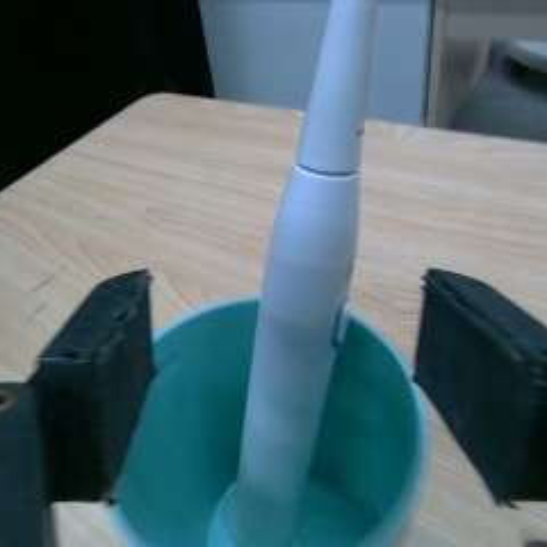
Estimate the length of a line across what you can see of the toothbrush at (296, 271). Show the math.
Physical span ≈ 2.2 cm
Opposite edges: (265, 267), (350, 280)
Span in pixels = √((350 - 265)² + (280 - 267)²) = 86 px
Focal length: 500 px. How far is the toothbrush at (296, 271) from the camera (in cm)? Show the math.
Depth = focal length × physical span / span in pixels = 500 × 2.2 / 86 = 12.8 cm
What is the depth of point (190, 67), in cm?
133.3
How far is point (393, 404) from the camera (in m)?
0.143
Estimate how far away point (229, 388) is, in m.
0.186
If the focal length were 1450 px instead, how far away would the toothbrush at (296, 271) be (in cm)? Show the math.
Depth = focal length × physical span / span in pixels = 1450 × 2.2 / 86 = 37.1 cm
